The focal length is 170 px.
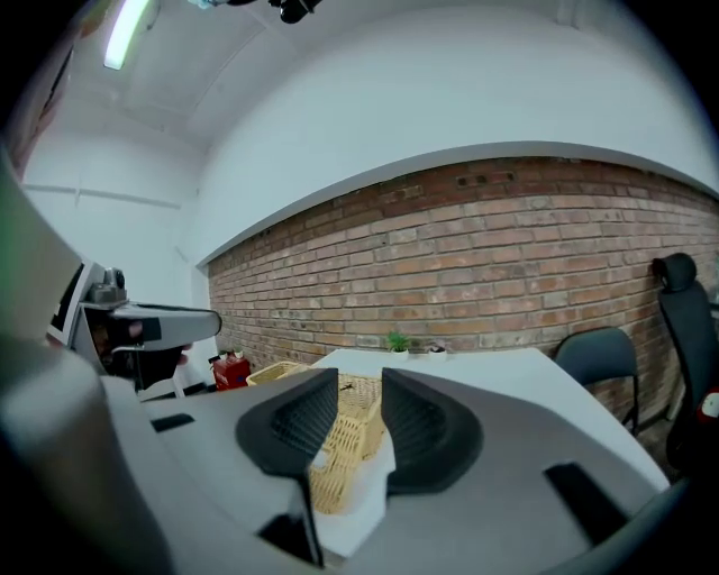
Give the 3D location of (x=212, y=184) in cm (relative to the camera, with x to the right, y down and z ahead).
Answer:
(-141.7, -98.2, 119.5)

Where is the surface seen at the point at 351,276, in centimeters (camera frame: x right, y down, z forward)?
(-3.3, -3.7, 71.6)

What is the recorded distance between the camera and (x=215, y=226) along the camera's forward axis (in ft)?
3.597

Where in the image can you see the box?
(337, 449)

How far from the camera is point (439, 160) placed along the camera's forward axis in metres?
0.462

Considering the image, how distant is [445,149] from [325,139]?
50.3 cm

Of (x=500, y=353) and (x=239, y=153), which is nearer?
(x=500, y=353)

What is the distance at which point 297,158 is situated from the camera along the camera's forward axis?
0.668 m

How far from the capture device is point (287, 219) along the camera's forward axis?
89.0 cm

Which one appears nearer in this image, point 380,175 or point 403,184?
point 380,175

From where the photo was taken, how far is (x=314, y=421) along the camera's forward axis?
3.11 inches

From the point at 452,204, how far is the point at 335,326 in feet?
2.263

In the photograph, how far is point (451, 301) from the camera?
0.546 metres

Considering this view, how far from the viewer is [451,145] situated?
0.397 metres

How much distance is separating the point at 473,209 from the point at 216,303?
208.4 centimetres

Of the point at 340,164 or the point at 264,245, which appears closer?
the point at 340,164

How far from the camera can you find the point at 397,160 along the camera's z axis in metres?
0.474

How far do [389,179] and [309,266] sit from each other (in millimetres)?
535
